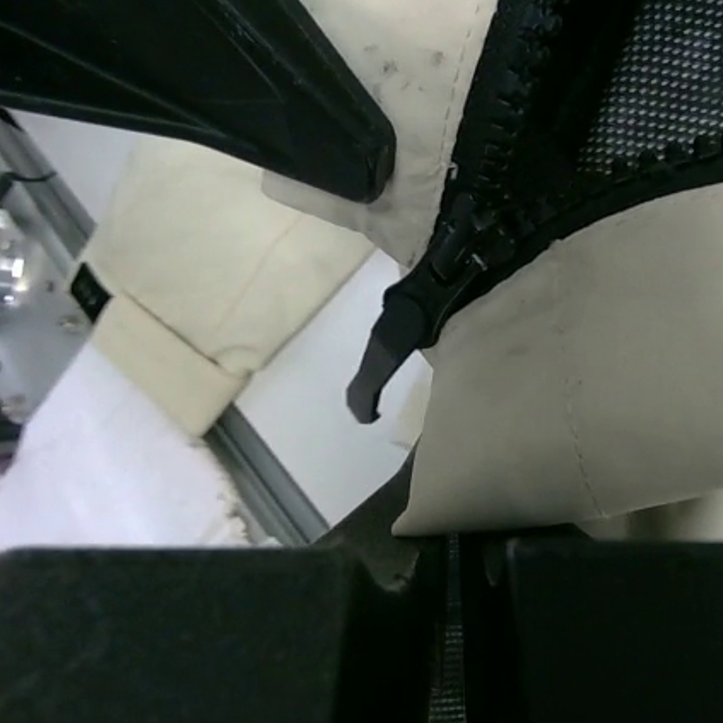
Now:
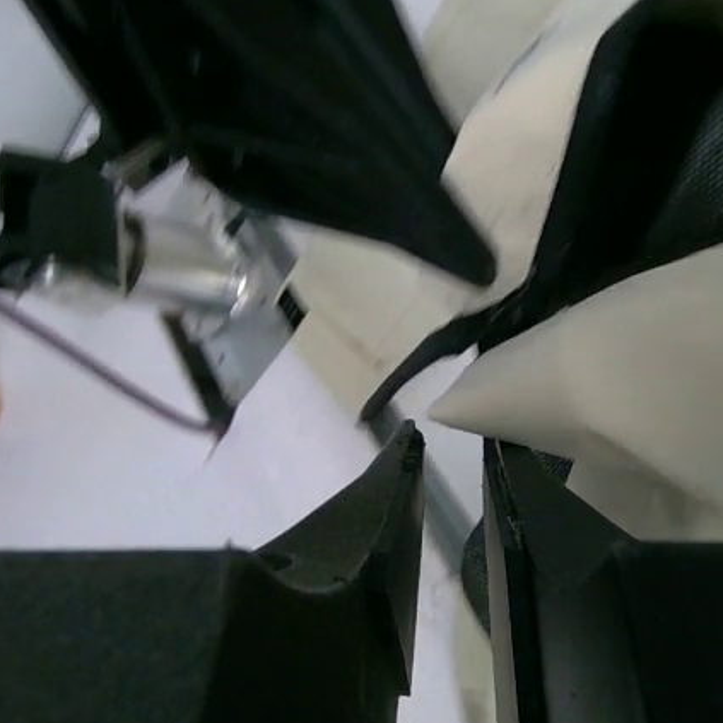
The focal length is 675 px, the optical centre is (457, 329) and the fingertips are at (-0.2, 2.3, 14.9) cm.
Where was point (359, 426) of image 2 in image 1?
[195, 443]
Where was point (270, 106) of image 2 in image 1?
out of view
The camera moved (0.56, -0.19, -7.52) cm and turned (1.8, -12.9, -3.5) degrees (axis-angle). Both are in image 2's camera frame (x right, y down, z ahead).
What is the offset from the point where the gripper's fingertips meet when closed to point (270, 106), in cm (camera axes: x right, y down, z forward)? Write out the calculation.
In image 1: out of view, so can't triangulate
Depth ≈ 15.5 cm
Right of the camera = (x - centre x) × depth / focal length = (270 - 457) × 15.5 / 675 = -4.3 cm
Down from the camera = (y - centre y) × depth / focal length = (106 - 329) × 15.5 / 675 = -5.1 cm
From the fingertips = (right, down, depth) - fingertips = (-4.3, -5.1, 15.5) - (-0.2, 2.3, 14.9) = (-4.1, -7.4, 0.6) cm
If I closed now, would that point be between the fingertips? no
